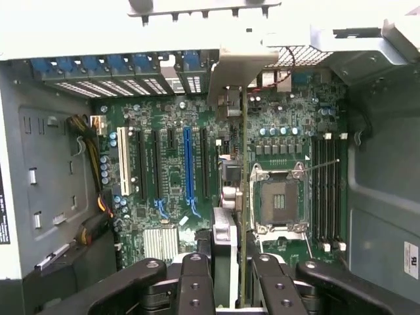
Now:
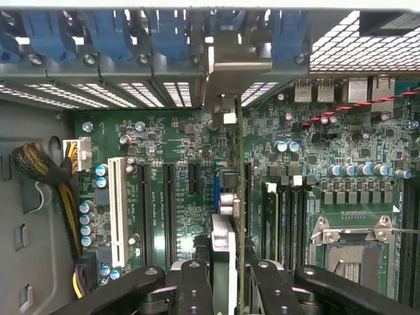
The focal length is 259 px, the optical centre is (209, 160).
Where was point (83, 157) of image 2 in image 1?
[102, 126]
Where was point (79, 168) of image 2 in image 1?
[100, 133]
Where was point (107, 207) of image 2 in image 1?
[117, 159]
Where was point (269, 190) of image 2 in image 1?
[217, 144]
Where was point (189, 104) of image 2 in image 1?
[165, 92]
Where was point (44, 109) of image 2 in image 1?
[79, 98]
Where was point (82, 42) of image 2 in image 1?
[103, 62]
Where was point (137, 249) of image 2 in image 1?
[137, 187]
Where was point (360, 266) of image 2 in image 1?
[284, 196]
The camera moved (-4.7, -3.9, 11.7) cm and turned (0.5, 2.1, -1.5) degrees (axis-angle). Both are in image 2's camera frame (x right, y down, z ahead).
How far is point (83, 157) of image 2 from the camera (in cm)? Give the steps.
In image 1: (102, 126)
Lens distortion: small
With the camera's turn undone = (102, 126) rotated by (-0.5, -2.1, 1.5) degrees = (92, 125)
Parallax in y = 125 - 157 = -32 px
Pixels from centre = 125 - 160 = -35 px
Depth = (focal length * move down - pixels from centre * move ahead) / parallax = (259 * (-3.9) - (-35) * 11.7) / (-32) = (-1010.1 - (-409.5)) / (-32) = -600.6 / (-32) = 18.8 cm
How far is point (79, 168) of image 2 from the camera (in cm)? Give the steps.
In image 1: (100, 133)
Lens distortion: small
With the camera's turn undone = (100, 133) rotated by (-0.5, -2.1, 1.5) degrees = (89, 132)
Parallax in y = 132 - 168 = -36 px
Pixels from centre = 132 - 160 = -28 px
Depth = (focal length * move down - pixels from centre * move ahead) / parallax = (259 * (-3.9) - (-28) * 11.7) / (-36) = (-1010.1 - (-327.6)) / (-36) = -682.5 / (-36) = 19.0 cm
